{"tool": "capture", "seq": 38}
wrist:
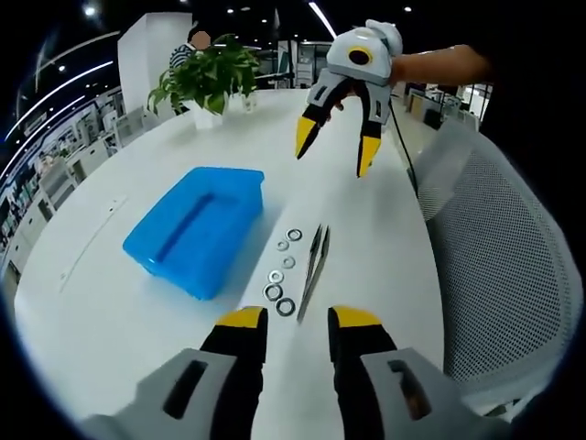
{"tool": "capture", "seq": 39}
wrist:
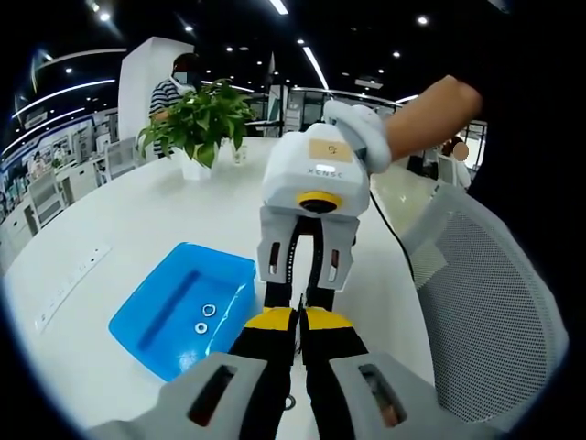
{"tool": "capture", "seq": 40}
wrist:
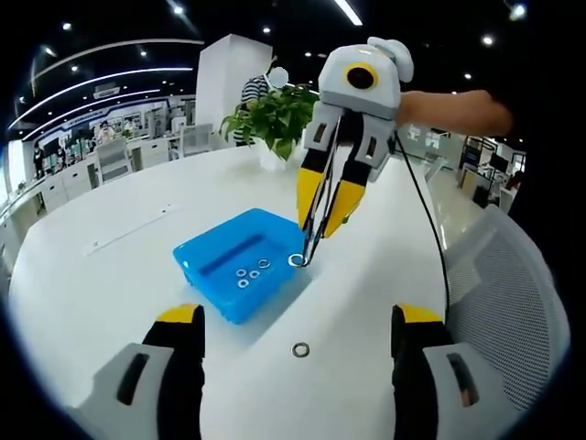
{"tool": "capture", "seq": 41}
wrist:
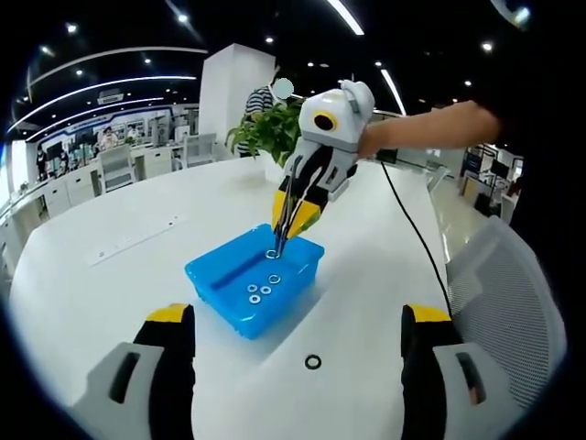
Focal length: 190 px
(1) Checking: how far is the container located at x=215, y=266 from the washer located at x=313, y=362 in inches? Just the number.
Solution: 7.3
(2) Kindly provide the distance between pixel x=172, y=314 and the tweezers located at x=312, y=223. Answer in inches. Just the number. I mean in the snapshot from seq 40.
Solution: 4.6
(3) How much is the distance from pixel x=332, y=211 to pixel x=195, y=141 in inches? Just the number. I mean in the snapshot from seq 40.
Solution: 105.6
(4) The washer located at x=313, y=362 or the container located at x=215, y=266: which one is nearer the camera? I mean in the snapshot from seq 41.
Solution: washer
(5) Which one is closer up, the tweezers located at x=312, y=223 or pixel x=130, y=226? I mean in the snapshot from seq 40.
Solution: tweezers located at x=312, y=223
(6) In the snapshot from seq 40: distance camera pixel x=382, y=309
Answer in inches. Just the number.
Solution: 8.8
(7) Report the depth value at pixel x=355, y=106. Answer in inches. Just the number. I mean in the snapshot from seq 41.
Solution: 7.3
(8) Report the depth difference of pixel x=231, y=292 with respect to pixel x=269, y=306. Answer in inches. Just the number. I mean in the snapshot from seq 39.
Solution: 3.5
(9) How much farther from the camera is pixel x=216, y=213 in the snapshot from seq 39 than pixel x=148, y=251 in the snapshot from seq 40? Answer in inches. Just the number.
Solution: 5.9
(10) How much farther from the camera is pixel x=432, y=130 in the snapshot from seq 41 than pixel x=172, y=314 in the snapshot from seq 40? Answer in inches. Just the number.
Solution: 5.6
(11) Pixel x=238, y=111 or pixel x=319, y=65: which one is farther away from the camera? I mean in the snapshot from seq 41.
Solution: pixel x=319, y=65
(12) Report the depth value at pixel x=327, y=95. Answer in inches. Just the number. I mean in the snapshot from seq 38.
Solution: 7.8
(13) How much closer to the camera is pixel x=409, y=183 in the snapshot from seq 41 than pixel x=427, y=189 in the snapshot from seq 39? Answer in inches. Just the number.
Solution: 99.3
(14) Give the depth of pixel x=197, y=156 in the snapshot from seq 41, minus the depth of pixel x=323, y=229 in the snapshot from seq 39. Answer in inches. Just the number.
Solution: 82.2
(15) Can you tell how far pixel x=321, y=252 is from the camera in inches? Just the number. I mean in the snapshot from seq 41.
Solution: 10.9
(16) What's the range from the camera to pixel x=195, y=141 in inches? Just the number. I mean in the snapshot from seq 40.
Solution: 85.8
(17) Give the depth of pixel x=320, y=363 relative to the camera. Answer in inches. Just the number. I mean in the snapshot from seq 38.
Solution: 5.1
